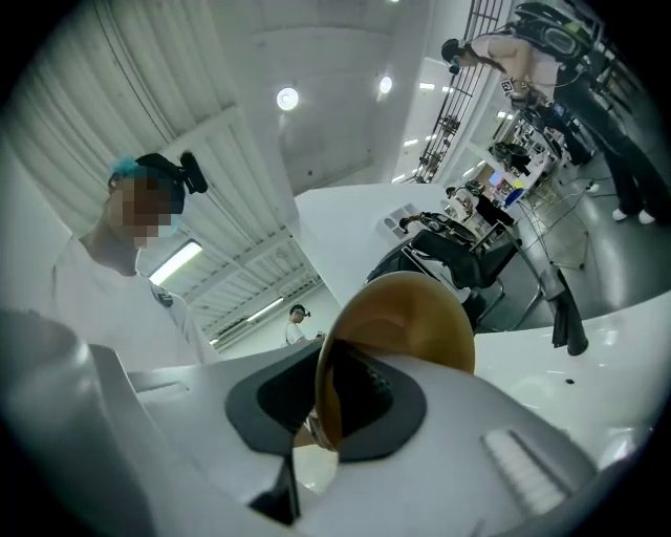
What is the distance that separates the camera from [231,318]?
12.803ft

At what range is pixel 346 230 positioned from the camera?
9.763 ft

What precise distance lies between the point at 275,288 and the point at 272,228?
6.962 ft

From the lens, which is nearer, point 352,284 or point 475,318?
point 475,318

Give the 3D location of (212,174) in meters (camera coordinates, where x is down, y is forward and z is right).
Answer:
(-0.931, 1.305, -1.247)

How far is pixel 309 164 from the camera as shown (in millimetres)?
4893

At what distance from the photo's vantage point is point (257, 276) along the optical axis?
3330 mm

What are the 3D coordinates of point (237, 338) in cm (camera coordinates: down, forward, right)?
(269.6, 492.6, -337.5)

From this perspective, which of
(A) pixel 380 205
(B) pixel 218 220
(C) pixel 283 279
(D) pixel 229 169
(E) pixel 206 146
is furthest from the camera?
(C) pixel 283 279

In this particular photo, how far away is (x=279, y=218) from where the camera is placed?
244.2cm

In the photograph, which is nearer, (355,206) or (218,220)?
(218,220)

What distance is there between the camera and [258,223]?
2.260 metres

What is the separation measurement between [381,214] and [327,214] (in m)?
1.094

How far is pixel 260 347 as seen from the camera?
4841 mm

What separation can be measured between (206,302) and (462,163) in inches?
325.73

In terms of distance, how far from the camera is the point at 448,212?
2.992 metres

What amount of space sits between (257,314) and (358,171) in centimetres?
688.3

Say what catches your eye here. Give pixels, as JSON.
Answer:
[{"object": "bowl", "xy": [419, 315]}]
